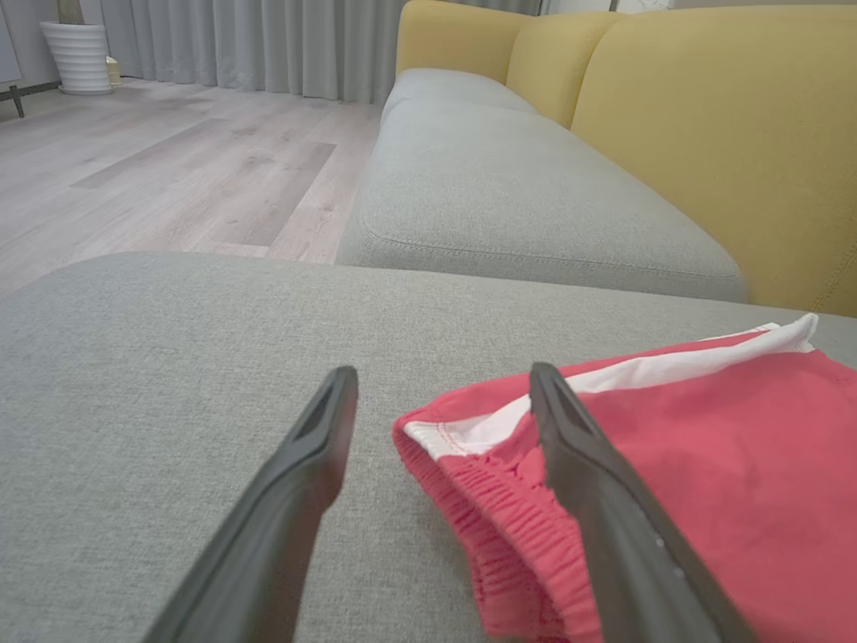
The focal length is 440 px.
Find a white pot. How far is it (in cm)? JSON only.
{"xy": [79, 54], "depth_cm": 239.5}
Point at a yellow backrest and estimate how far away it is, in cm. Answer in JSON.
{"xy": [806, 151], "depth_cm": 56.1}
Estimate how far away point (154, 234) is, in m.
1.164
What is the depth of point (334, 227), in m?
1.361
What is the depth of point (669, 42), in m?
0.912
